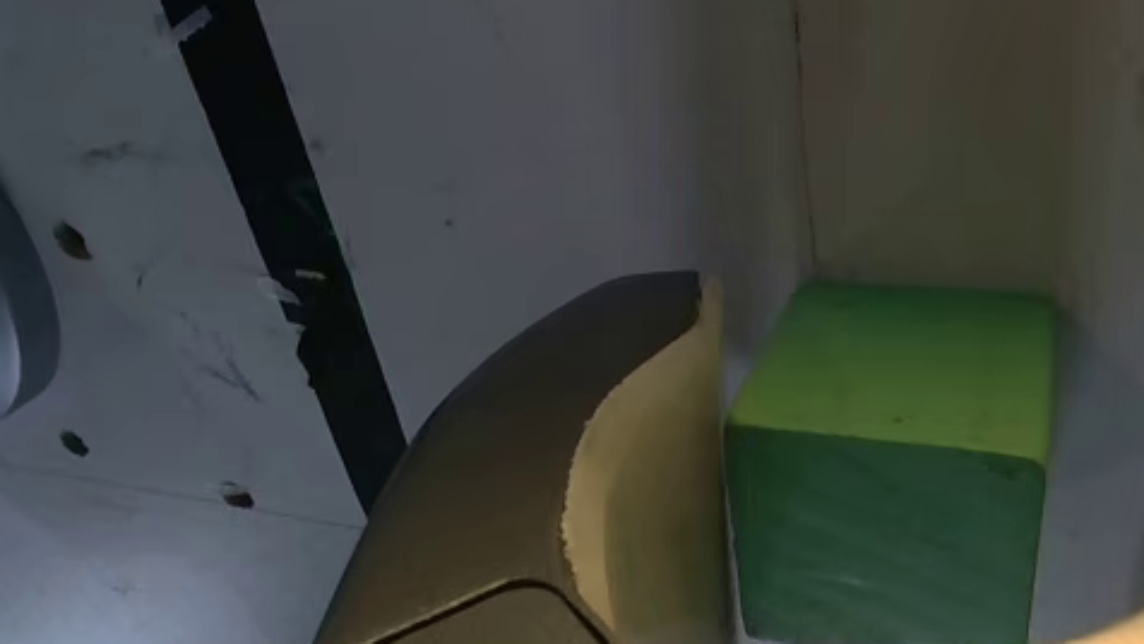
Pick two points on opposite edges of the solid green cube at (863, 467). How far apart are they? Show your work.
Actual size ≈ 3.8 cm
Edges: (727, 458), (1044, 479)
Size in pixels = √((1044 − 727)² + (479 − 458)²) = 318 px
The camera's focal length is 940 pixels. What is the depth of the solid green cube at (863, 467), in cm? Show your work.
Distance from the camera = focal length × actual size / size in pixels = 940 × 3.8 / 318 = 11.2 cm
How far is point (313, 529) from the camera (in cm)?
23.0
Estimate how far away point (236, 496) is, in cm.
23.2
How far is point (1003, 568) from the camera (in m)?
0.115
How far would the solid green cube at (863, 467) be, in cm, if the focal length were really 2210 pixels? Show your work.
Distance from the camera = focal length × actual size / size in pixels = 2210 × 3.8 / 318 = 26.4 cm
